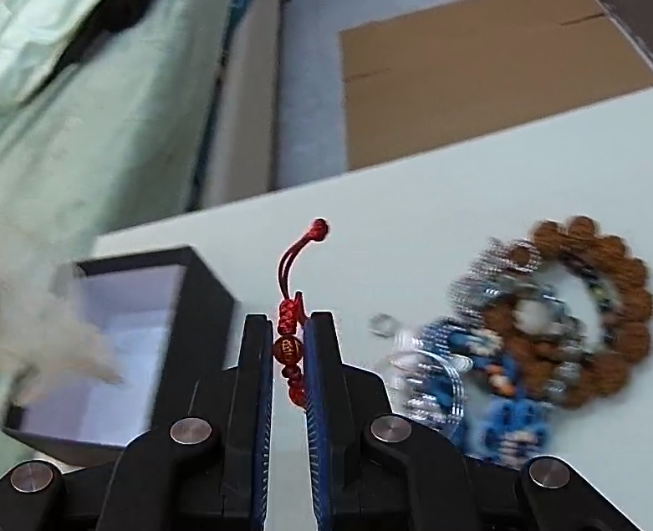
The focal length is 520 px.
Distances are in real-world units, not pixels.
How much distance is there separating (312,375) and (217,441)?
0.084 feet

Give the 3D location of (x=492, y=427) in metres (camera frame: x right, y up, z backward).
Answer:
(0.066, -0.066, -0.192)

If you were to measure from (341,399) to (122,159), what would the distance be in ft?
1.467

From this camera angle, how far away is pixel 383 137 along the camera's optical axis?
3.230 ft

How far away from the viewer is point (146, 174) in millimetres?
486

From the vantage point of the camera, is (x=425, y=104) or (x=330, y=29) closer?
(x=425, y=104)

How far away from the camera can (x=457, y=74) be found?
1016mm

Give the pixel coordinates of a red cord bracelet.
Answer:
(293, 349)

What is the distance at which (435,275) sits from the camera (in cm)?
27.0

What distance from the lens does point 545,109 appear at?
87.4 cm

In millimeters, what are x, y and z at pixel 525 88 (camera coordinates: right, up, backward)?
(400, 337, -923)

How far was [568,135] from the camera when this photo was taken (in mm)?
285

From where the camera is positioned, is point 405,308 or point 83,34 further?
point 83,34

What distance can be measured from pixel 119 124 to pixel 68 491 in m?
0.509

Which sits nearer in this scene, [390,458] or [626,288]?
[390,458]

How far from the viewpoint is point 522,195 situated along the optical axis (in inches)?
10.87

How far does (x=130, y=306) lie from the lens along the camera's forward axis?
1.031 feet

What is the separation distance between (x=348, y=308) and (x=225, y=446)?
200mm
